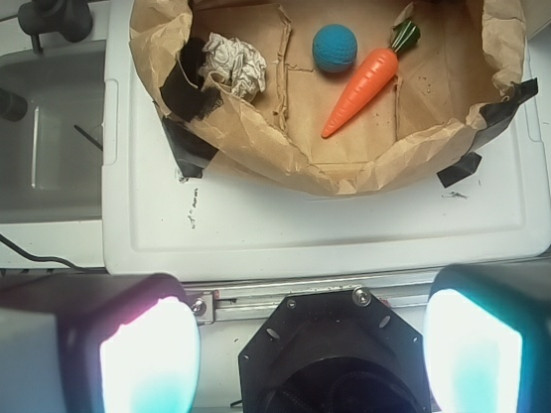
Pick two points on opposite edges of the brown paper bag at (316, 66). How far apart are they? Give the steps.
True size ≈ 23.7 cm
Edge pixels: (136, 66), (521, 66)
Size in pixels = 521 - 136 = 385 px
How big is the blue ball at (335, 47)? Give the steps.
True size ≈ 4.0 cm
Edge pixels: (335, 24), (335, 71)
Size in pixels = 71 - 24 = 47 px
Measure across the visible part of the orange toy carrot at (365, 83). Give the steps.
True size ≈ 12.6 cm
Edge pixels: (323, 137), (414, 24)
Size in pixels = sqrt((414 - 323)^2 + (137 - 24)^2) = 145 px
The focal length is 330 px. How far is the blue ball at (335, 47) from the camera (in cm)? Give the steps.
Distance = focal length * true size / size in pixels = 330 * 4.0 / 47 = 28.1 cm
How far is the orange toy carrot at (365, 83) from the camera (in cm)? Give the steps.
Distance = focal length * true size / size in pixels = 330 * 12.6 / 145 = 28.7 cm
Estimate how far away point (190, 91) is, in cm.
17.7
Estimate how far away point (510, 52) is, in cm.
18.9
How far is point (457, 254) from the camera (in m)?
0.285
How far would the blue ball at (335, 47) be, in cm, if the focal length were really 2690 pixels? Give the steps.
Distance = focal length * true size / size in pixels = 2690 * 4.0 / 47 = 228.9 cm
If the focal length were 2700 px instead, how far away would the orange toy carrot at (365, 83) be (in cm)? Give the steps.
Distance = focal length * true size / size in pixels = 2700 * 12.6 / 145 = 234.6 cm
